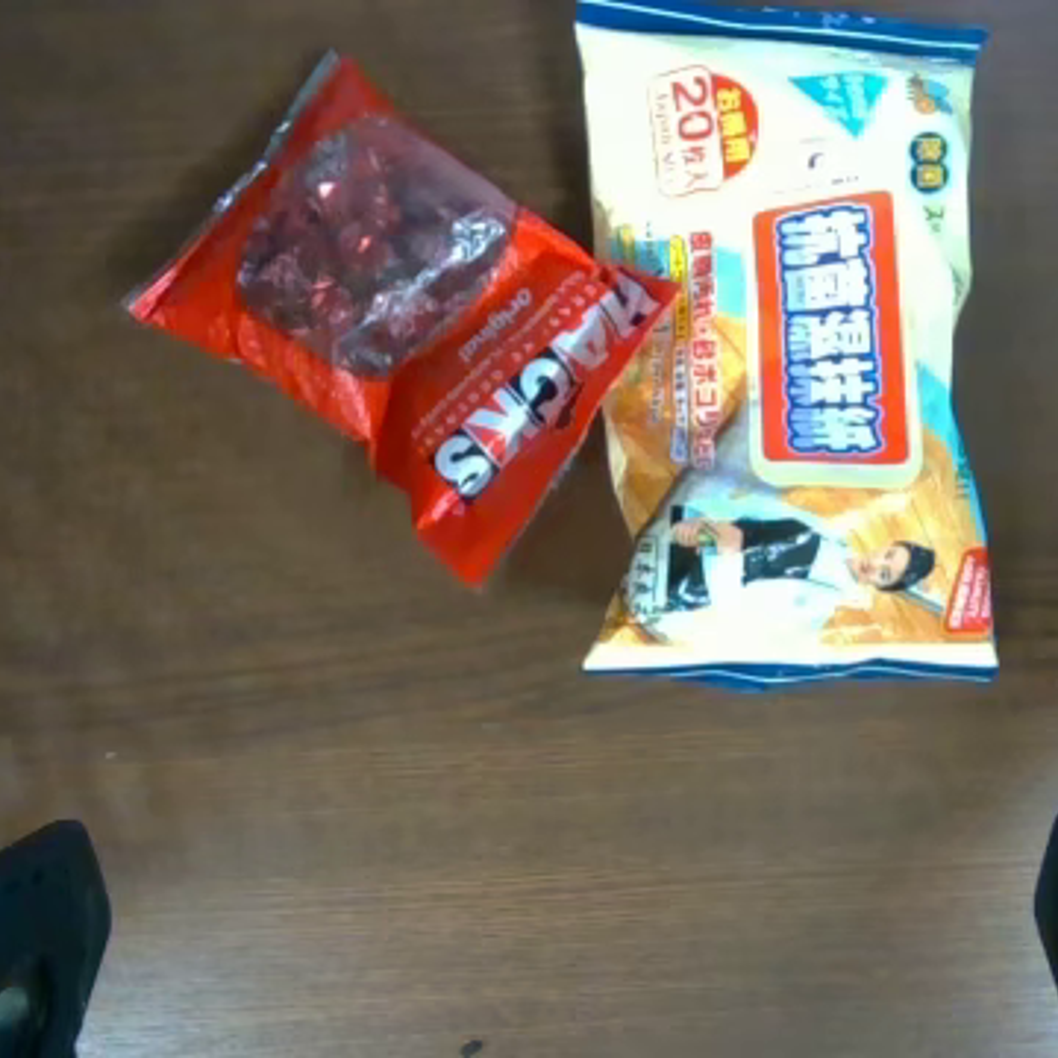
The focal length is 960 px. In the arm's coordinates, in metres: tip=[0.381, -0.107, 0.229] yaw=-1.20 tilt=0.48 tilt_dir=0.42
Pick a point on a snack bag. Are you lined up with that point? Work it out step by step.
Snack bag: at (371, 277)
Where the gripper would land: (588, 658)
Gap right in the picture ≈ -0.070 m
Gap up in the picture ≈ 0.118 m
Picture right, in the arm's axes = (cos(yaw), sin(yaw)) = (cos(-1.20), sin(-1.20)) = (0.362, -0.932)
Picture up, in the arm's axes = (-sin(yaw), cos(yaw)) = (0.932, 0.362)
Move = gap right · picture right + gap up · picture up = -0.070 · (0.362, -0.932) + 0.118 · (0.932, 0.362) = (0.085, 0.108) m
Target = tip + move = (0.381, -0.107) + (0.085, 0.108) = (0.466, 0.001) m
Distance to move = √(0.085² + 0.108²) = 0.137 m
Lined up (within 0.02 m)? 0.137 ≥ 0.02, so no
